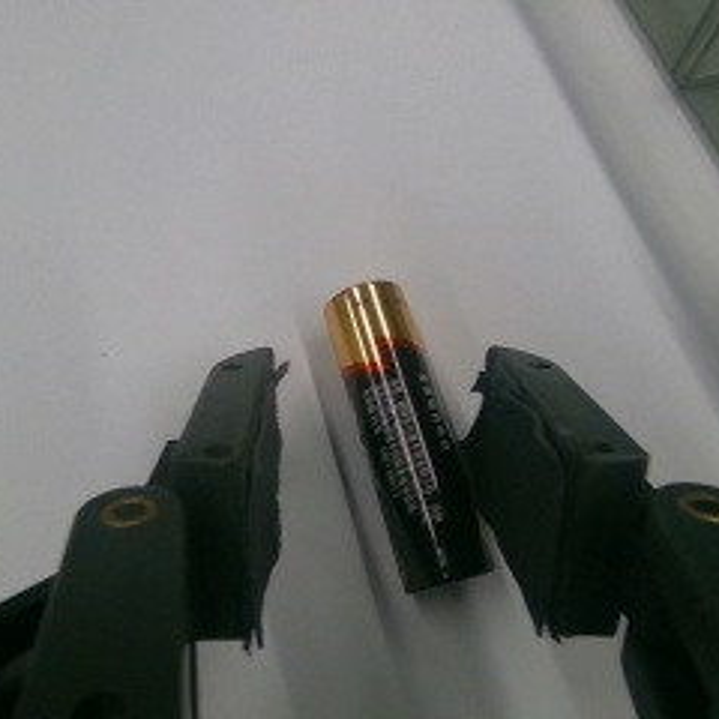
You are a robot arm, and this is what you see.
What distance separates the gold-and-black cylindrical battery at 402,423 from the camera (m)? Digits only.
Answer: 0.101
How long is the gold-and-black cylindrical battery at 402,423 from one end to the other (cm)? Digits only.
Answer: 4.9
